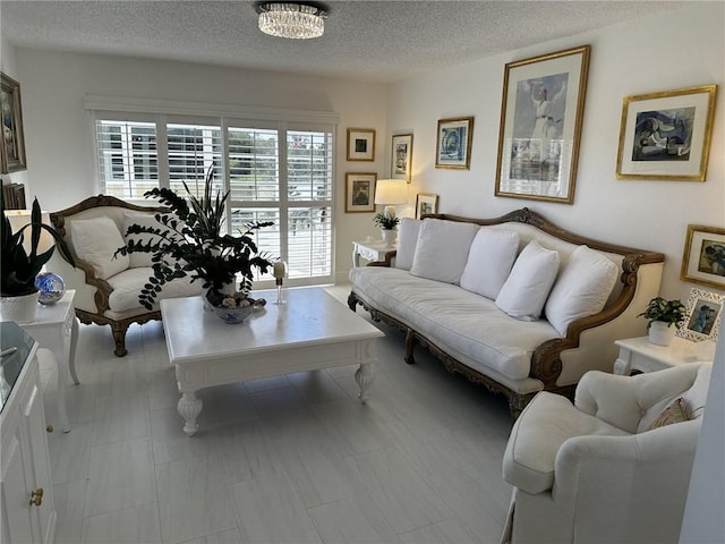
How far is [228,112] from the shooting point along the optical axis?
4.95 meters

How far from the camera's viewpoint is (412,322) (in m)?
3.45

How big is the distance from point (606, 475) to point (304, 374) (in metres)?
2.13

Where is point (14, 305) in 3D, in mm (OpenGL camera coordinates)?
(-1594, -153, -2248)

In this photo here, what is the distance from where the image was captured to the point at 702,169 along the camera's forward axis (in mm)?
2688

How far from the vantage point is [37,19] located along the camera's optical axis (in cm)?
335

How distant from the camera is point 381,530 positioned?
1938 mm

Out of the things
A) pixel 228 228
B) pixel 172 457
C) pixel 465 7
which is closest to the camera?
pixel 172 457

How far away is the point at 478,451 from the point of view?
2518 millimetres

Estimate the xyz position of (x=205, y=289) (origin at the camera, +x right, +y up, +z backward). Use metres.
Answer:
(-0.96, -0.11, -3.00)

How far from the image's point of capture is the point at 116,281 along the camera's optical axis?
12.2 feet

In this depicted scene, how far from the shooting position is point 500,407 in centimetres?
304

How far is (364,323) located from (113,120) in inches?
131

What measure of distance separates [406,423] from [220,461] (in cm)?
102

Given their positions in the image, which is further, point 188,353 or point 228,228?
point 228,228

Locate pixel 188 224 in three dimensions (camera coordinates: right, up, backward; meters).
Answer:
(-1.02, 0.27, -2.87)

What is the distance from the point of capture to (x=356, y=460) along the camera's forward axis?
240cm

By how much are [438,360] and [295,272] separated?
2.49 meters

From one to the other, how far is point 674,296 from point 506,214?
56.3 inches

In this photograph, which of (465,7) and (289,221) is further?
(289,221)

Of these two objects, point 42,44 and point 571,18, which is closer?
point 571,18

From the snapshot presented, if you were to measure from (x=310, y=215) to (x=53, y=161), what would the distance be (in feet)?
8.27

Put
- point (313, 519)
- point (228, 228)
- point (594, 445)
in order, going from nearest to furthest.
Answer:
point (594, 445) < point (313, 519) < point (228, 228)
